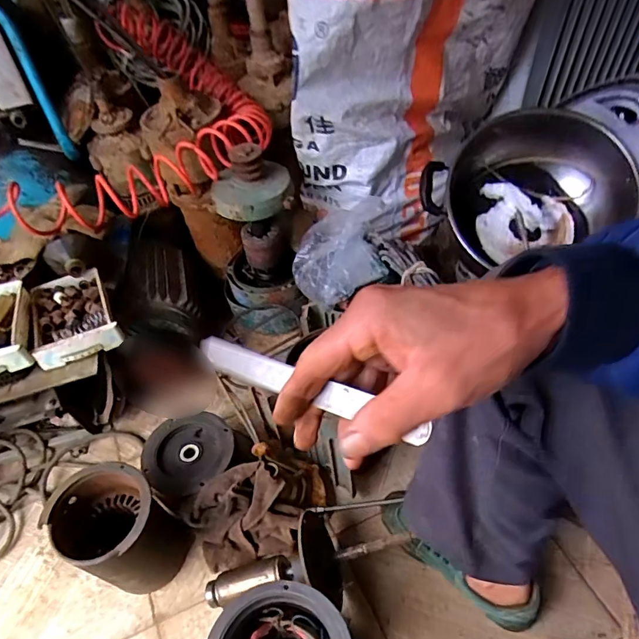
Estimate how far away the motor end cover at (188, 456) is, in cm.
74.1
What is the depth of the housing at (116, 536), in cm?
68.7
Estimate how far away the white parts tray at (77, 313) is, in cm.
76.9
